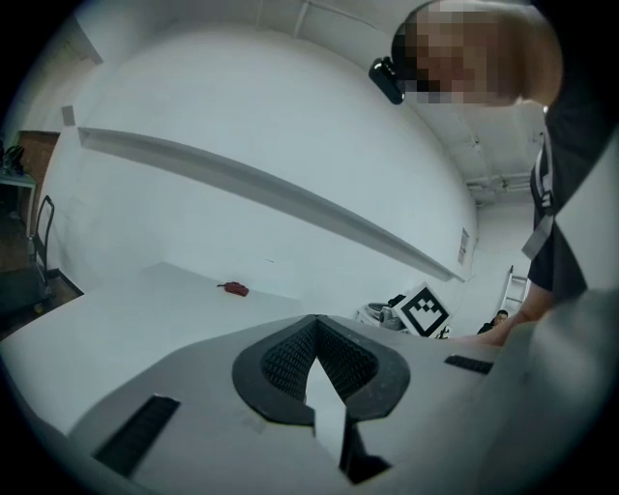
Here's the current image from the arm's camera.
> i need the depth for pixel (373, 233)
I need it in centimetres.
104.3 centimetres.
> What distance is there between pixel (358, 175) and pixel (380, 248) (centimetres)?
58.9 centimetres.
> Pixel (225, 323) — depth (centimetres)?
46.8 centimetres.
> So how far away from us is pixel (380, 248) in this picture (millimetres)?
1088 millimetres.
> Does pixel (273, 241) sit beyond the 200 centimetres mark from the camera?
No.
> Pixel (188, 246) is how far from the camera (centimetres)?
69.6 centimetres.
